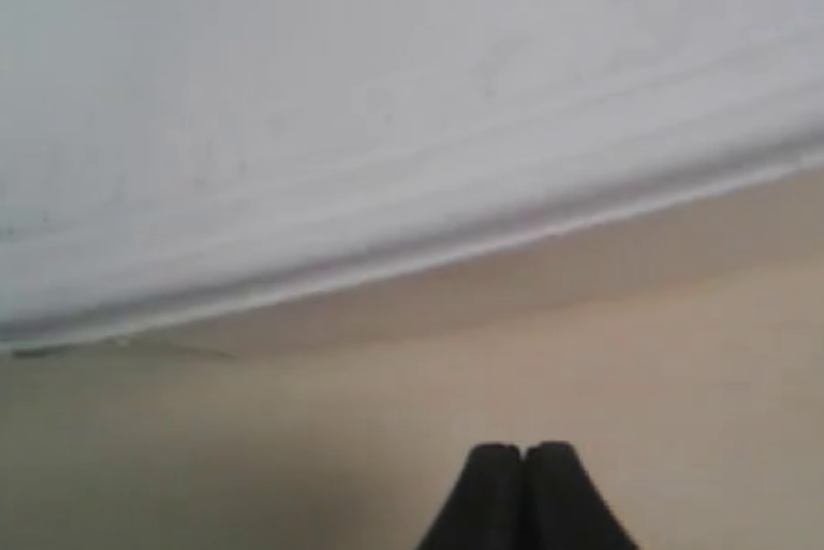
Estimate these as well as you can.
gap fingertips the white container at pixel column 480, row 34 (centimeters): 7
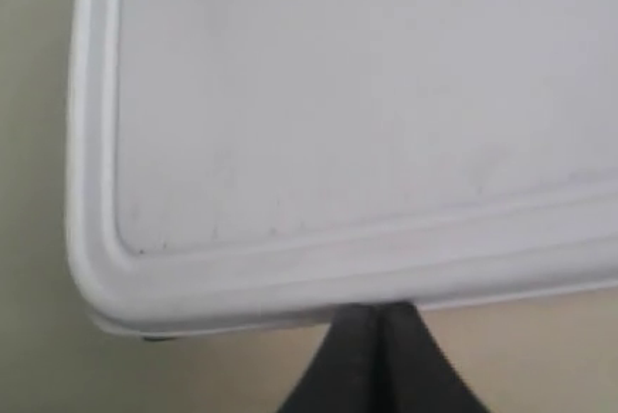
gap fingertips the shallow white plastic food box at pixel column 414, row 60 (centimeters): 6
